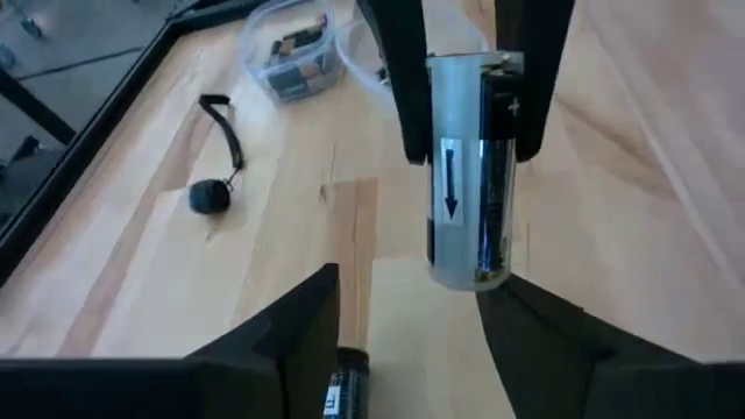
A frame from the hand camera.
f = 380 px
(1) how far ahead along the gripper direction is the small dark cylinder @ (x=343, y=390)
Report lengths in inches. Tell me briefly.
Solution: About 1.8in.
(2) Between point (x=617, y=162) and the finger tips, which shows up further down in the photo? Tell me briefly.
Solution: In the photo, the finger tips appear further down.
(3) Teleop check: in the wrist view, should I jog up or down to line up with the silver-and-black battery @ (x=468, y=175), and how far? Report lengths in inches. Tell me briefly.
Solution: 1.4in up relative to the gripper axis.
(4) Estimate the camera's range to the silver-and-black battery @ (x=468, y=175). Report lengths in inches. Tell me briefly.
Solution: Depth: 3.0in.
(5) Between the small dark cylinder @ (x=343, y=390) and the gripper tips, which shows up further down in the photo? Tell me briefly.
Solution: In the photo, the small dark cylinder @ (x=343, y=390) appears further down.
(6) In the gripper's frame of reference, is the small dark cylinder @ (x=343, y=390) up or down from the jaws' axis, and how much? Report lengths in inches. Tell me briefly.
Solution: 3.4in down in the wrist view.
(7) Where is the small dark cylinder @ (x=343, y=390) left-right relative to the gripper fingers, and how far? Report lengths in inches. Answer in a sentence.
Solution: My estimate is 1.0in left.
